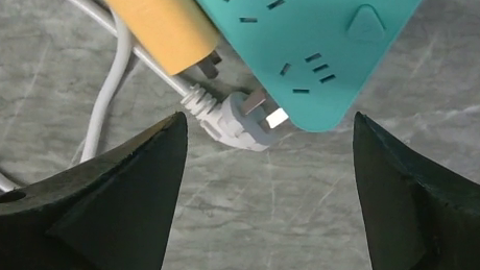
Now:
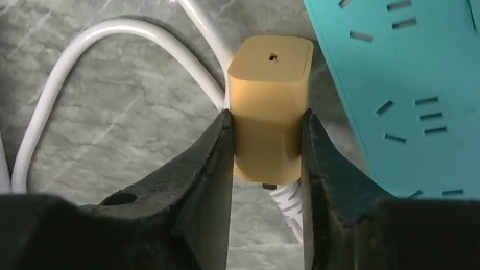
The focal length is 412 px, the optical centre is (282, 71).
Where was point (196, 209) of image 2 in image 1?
on the gripper
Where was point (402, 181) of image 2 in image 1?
[269, 59]
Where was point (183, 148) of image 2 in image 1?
[101, 84]
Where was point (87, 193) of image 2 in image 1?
[35, 144]
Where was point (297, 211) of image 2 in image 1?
[207, 112]
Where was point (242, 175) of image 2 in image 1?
moved
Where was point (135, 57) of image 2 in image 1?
[33, 9]
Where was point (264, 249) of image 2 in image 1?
[203, 161]
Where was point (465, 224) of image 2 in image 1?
on the gripper
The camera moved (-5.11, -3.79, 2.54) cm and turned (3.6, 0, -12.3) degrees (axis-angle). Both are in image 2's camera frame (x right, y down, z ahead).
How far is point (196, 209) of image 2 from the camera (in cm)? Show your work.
Match in image 1: it moves with the camera, so can't triangulate
Depth by eye ≈ 7.8 cm
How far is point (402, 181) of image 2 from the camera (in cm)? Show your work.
Match in image 1: (269, 59)
Lens distortion: small
Corrected for the turn = (269, 59) rotated by (-3.6, 0, 12.3) degrees = (269, 82)
Parallax in x = 269 − 402 = -133 px
Pixels from centre = 269 − 282 = -13 px
Depth = (focal length × move right − pixels from centre × move ahead) / parallax = (412 × (-5.11) − (-13) × 2.54) / (-133) = (-2105.32 − (-33.02)) / (-133) = -2072.3 / (-133) = 15.6 cm
